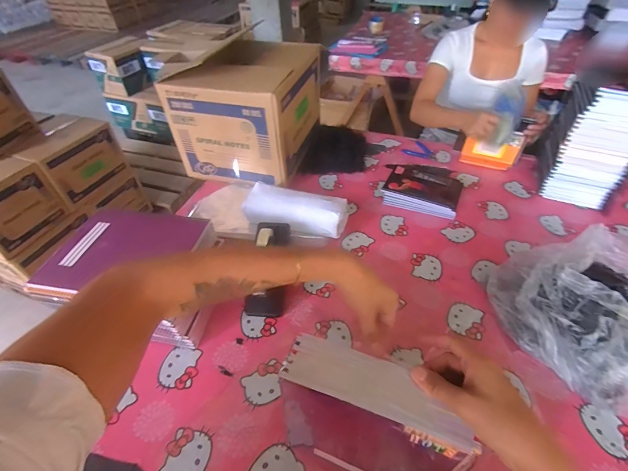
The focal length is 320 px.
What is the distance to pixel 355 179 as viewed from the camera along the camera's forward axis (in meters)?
1.033

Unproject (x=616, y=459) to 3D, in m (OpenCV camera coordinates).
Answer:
(0.476, 0.352, 0.502)

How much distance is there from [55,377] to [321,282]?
1.829 feet

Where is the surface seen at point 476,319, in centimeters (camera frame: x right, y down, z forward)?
(34.3, 17.8, 67.0)

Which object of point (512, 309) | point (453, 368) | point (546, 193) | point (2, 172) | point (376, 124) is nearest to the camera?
point (453, 368)

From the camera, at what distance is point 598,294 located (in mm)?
547

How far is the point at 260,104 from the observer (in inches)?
31.87

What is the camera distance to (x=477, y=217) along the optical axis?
900mm

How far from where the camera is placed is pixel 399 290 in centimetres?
73.5

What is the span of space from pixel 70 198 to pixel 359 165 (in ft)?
5.022

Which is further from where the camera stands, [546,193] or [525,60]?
[525,60]

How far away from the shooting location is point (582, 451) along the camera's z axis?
51.1 centimetres

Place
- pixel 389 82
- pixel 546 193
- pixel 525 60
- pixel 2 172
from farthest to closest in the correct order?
pixel 389 82 → pixel 2 172 → pixel 525 60 → pixel 546 193

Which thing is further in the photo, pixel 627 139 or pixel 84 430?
pixel 627 139

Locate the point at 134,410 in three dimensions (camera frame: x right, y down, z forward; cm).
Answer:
(-31.5, 30.8, 55.9)

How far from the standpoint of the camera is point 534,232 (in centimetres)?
85.4

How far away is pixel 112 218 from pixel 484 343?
79.7cm

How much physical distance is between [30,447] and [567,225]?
3.628ft

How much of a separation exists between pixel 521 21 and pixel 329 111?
156.4cm

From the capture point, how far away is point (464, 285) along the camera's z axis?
0.730 m

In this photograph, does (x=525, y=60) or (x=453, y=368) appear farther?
(x=525, y=60)

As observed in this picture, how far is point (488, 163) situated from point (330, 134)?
544mm

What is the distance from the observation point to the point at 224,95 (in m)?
0.812
